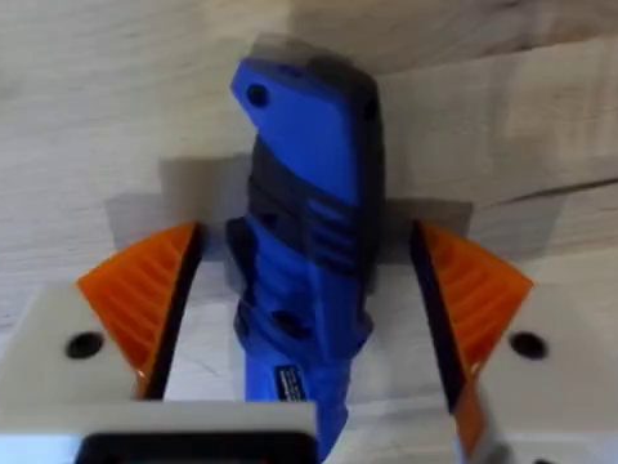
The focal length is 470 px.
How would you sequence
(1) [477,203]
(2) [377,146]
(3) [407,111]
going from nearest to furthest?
(2) [377,146] < (3) [407,111] < (1) [477,203]

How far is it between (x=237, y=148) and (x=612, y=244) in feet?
0.55

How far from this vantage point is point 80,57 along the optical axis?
156 mm

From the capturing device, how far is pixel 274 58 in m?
0.16

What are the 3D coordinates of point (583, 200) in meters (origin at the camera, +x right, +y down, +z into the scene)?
(0.113, -0.013, 0.195)

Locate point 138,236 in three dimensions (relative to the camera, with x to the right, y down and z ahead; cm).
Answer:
(-7.2, 0.2, 19.7)

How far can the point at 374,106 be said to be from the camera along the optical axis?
0.14 metres

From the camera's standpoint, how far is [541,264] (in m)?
0.21

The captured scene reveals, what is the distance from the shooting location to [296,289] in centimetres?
16.6

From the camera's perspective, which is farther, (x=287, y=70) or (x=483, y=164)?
(x=483, y=164)

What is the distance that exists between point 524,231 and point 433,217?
41mm

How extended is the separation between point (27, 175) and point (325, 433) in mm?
162

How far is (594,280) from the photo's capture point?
22.0 cm

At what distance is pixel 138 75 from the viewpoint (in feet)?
0.53

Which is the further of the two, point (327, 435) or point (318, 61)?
point (327, 435)

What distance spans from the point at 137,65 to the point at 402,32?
0.295ft

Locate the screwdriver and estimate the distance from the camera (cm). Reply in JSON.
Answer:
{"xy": [308, 168], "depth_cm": 14.2}

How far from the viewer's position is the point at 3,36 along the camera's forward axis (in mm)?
151
